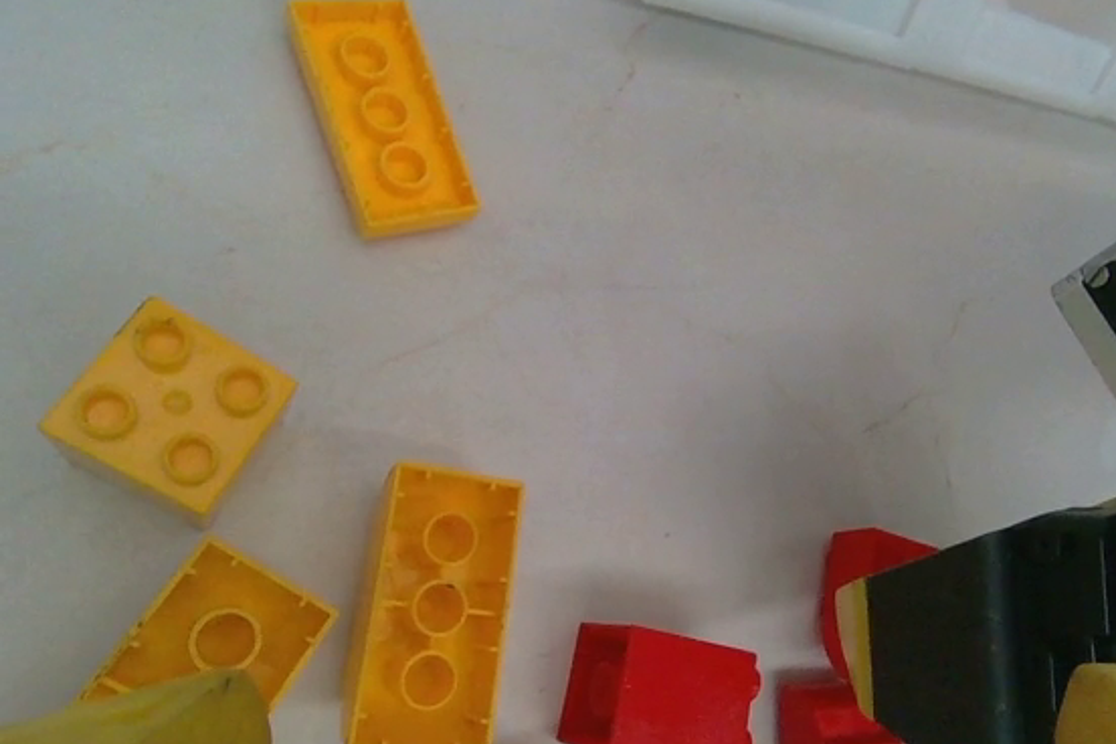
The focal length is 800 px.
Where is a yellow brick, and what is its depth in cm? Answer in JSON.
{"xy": [425, 666], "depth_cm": 18.0}
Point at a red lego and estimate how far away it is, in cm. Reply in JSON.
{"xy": [658, 698], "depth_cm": 19.3}
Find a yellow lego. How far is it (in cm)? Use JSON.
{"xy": [366, 69], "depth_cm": 21.6}
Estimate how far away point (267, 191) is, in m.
0.203
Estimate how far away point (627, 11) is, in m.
0.274
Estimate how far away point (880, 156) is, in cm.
32.2
